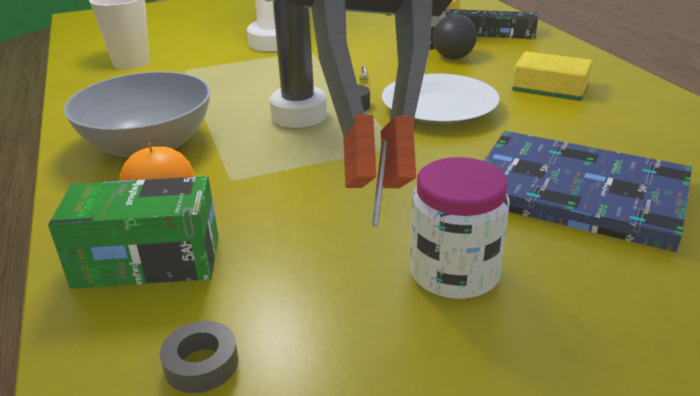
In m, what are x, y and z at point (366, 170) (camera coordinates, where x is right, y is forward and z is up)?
(0.008, 0.303, 0.013)

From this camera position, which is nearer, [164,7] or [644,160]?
[644,160]

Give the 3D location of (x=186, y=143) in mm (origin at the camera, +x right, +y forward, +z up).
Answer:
(-213, 831, 71)

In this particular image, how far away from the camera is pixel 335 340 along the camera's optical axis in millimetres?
526

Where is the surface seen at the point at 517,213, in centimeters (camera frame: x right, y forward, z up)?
(17.7, 67.2, -1.6)

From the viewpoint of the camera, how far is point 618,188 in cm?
67.3

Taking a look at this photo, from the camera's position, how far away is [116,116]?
33.67 inches

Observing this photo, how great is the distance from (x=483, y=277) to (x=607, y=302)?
11.2 centimetres

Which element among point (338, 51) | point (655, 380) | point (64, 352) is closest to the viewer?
point (338, 51)

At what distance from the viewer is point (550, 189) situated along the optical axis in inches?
26.59

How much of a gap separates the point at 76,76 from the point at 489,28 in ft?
2.325

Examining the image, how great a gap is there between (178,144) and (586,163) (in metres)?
0.484

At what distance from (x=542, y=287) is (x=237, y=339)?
273 mm

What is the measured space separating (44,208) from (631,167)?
2.138 ft

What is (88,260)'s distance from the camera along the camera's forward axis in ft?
1.880

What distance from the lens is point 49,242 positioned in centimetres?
65.3

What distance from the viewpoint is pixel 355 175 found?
305 mm

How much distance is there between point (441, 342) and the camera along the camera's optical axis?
520 millimetres

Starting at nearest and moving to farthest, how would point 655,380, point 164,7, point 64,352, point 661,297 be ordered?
point 655,380
point 64,352
point 661,297
point 164,7

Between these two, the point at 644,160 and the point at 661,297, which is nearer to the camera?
the point at 661,297

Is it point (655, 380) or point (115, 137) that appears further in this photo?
point (115, 137)

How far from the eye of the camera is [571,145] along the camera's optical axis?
75.6cm

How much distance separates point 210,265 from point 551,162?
0.394m
